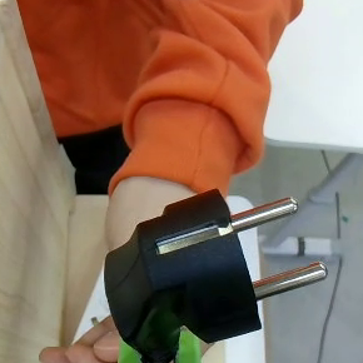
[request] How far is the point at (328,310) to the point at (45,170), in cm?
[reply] 129.1 cm.
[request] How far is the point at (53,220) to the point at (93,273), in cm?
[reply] 9.5 cm.
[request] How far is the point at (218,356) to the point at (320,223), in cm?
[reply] 119.5 cm.
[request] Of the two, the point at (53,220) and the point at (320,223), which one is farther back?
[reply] The point at (320,223).
